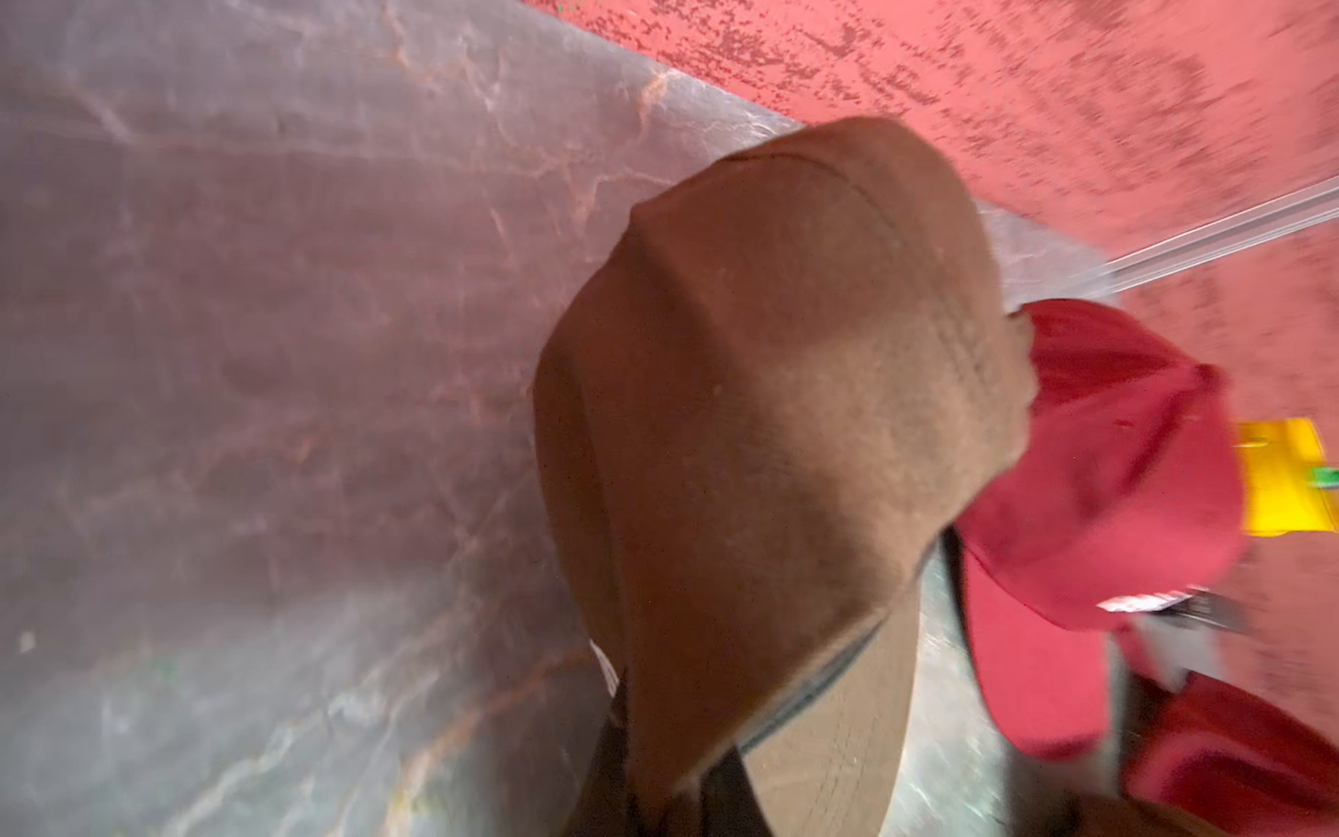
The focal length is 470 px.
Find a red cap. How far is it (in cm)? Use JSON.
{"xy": [1104, 527], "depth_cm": 23.2}
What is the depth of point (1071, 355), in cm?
26.5
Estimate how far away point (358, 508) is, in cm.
13.9
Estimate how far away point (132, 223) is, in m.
0.12
